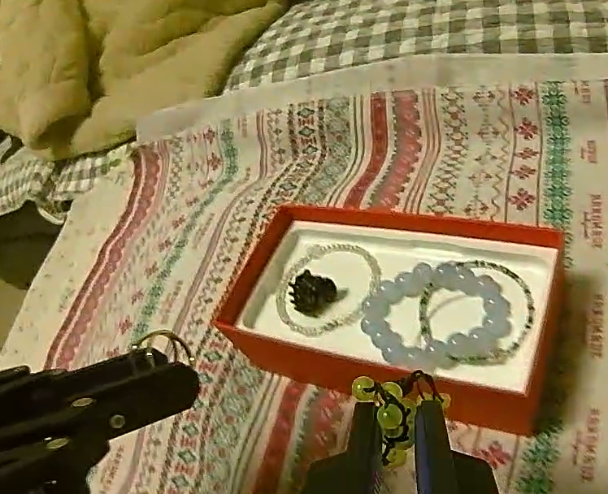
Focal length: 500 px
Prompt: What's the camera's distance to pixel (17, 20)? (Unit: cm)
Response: ~68.0 cm

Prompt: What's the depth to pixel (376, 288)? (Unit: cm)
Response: ~27.9 cm

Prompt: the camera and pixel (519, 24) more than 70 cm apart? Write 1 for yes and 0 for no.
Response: 0

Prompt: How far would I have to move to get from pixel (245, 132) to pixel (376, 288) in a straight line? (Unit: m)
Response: ~0.263 m

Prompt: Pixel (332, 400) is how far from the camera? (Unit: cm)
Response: ~28.4 cm

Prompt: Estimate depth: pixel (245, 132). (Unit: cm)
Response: ~48.1 cm

